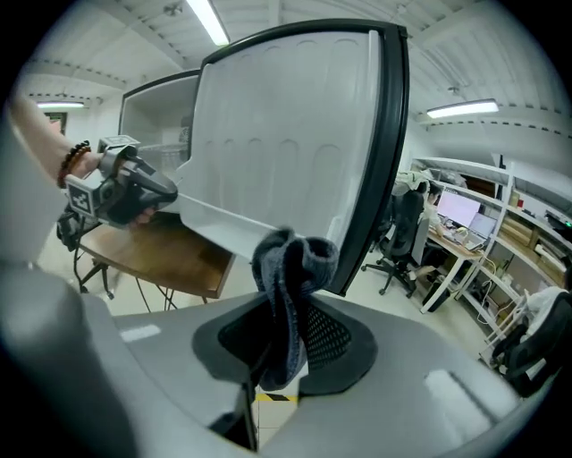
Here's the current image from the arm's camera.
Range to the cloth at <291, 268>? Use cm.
Around 8.4 cm.
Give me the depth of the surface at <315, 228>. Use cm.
Looks like 19.1 cm.
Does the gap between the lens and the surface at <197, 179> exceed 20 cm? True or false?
true
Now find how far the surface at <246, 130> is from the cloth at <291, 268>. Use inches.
About 8.8 in, straight-line.
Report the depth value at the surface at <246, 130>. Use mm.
Close to 189 mm.
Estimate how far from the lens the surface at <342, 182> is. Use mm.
It's about 154 mm away.
